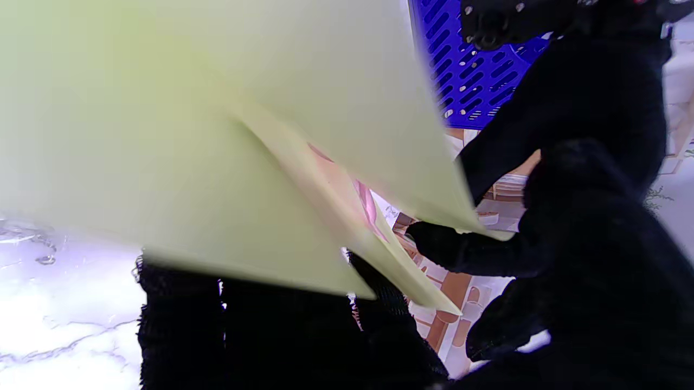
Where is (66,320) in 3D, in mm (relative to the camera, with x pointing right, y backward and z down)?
(-157, -167, 70)

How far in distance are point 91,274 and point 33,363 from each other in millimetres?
53

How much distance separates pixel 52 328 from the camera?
0.162 meters

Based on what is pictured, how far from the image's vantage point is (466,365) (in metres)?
0.590

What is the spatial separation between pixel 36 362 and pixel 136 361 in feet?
0.191

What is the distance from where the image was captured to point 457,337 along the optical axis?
2.069 feet

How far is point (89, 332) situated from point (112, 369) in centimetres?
3.6

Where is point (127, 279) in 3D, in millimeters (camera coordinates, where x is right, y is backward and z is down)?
(-137, -190, 52)

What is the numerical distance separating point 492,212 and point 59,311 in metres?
0.864

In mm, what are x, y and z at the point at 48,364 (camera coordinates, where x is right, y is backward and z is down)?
(-165, -164, 94)

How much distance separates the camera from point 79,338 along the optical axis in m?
0.175

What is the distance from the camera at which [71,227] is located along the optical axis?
0.522ft

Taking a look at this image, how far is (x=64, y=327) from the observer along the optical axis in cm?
16.7

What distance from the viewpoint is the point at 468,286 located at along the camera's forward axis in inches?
27.39

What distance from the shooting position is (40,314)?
15.6cm

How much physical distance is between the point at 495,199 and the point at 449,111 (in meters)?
0.406

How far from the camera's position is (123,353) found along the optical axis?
0.198 metres

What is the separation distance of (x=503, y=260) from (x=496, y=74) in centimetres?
43.3
